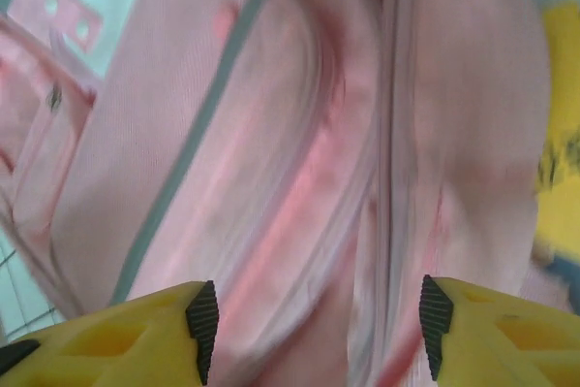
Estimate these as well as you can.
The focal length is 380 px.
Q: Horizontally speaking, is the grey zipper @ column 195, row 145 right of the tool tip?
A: no
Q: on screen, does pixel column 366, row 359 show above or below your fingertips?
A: below
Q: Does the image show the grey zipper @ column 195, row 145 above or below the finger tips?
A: above
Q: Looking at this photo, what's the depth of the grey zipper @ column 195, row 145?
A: 18.9 centimeters
